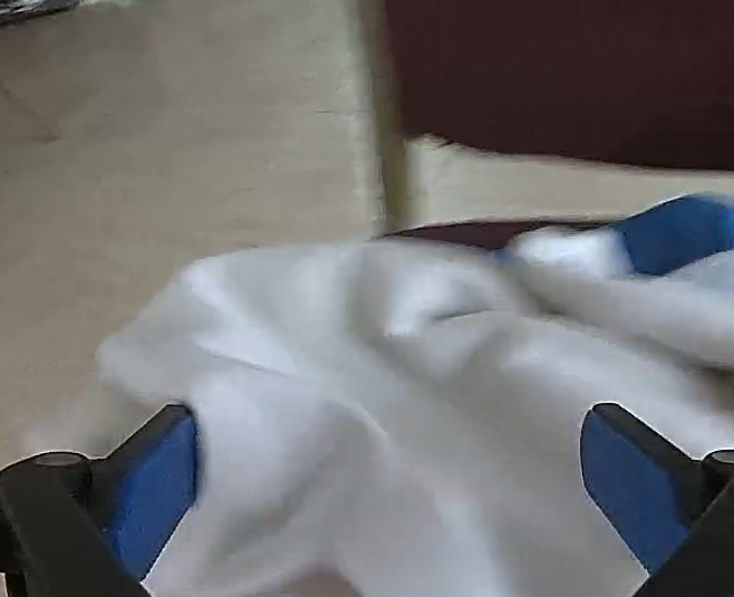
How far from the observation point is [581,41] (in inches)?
17.67

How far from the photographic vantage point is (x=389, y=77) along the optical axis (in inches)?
21.10

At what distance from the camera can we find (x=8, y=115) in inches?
100.04

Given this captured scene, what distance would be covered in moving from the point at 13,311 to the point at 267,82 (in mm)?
855

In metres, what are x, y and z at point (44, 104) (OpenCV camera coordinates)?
(-1.038, -0.606, 2.502)

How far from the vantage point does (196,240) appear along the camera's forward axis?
5.081 ft

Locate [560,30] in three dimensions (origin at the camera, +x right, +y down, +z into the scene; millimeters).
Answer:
(110, -152, 454)

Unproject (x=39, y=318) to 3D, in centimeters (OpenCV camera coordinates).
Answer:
(-62.3, 4.5, 152.0)

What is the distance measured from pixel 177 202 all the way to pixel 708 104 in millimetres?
1392

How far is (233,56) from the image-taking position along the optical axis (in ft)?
7.39

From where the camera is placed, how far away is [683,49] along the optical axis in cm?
41.7

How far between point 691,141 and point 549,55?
9.6cm

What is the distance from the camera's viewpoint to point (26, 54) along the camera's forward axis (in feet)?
10.17

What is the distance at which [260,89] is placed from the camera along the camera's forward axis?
6.574 ft

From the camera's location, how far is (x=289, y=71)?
2026 mm
